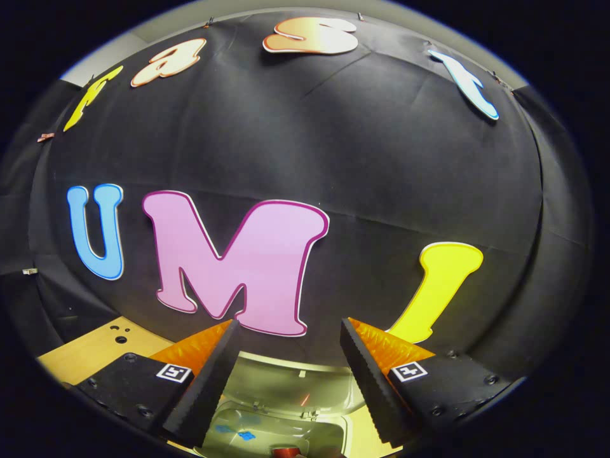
I'm wondering how far the spot at column 394, row 200 is from the spot at column 381, row 93. [mm] Format: JSON
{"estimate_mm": 204}

dist the spot at column 359, row 217 to the spot at column 420, row 167, in mm? Format: JSON
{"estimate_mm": 138}

Checking: how far is the spot at column 420, row 167 from my camera right now, in mm? Format: JSON
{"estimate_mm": 268}

Roughly how far is the spot at column 259, row 126 from the spot at column 296, row 278 in the actual scene, in mm? Format: JSON
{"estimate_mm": 283}

